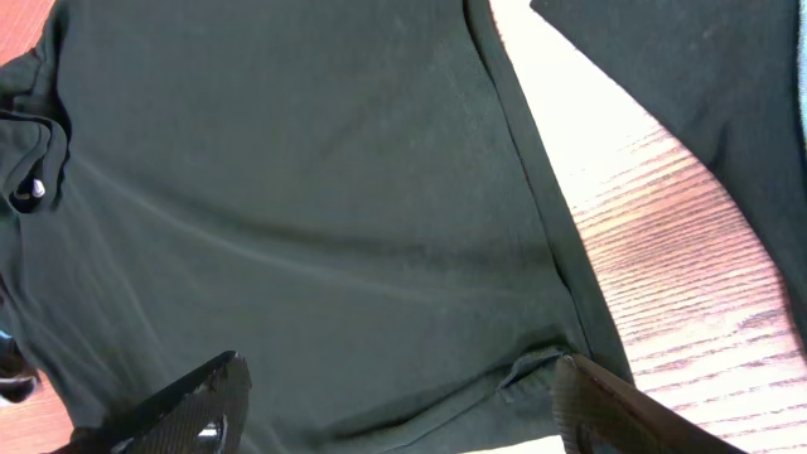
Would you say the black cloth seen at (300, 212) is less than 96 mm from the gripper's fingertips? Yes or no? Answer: no
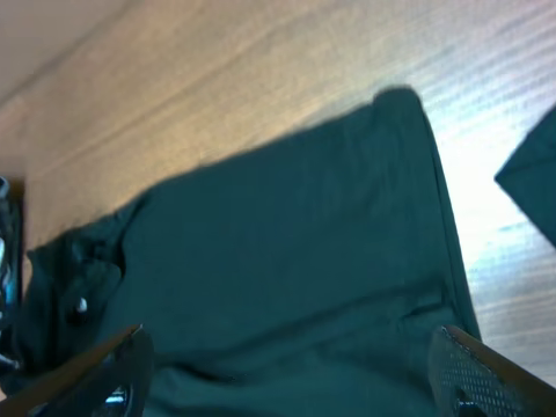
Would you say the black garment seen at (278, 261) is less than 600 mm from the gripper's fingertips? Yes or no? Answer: yes
